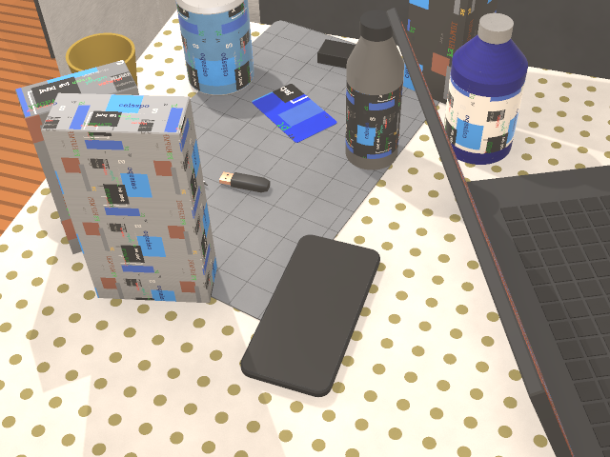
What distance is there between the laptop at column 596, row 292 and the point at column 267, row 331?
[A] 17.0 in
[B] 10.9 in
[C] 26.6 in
[B] 10.9 in
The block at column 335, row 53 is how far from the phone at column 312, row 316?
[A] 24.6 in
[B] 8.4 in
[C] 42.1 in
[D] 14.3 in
[D] 14.3 in
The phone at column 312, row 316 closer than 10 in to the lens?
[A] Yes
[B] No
[B] No
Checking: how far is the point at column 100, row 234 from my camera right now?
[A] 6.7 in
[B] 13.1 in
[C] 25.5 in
[C] 25.5 in
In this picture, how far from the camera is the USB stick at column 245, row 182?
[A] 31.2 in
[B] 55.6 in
[A] 31.2 in
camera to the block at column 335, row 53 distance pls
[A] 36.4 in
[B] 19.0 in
[A] 36.4 in
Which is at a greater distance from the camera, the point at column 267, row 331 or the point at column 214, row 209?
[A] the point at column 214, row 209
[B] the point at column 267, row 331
[A] the point at column 214, row 209
